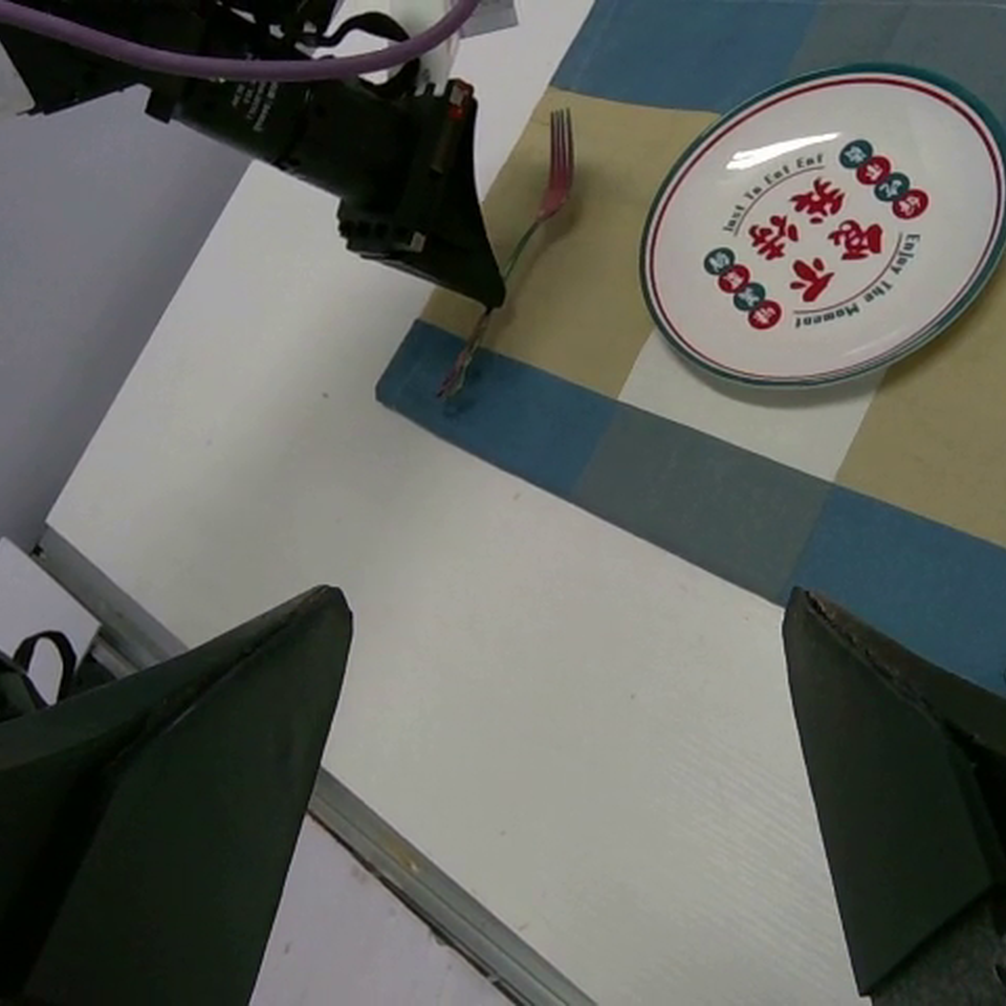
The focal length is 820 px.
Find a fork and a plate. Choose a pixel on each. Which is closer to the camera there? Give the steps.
Fork: pixel (560, 124), depth ≈ 55.5 cm
Plate: pixel (830, 225), depth ≈ 45.5 cm
Depths: 45.5 < 55.5
Closer to the camera: plate
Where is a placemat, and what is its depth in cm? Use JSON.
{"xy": [923, 491], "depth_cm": 39.1}
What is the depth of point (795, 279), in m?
0.455
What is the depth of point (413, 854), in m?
0.458
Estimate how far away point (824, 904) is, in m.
0.359
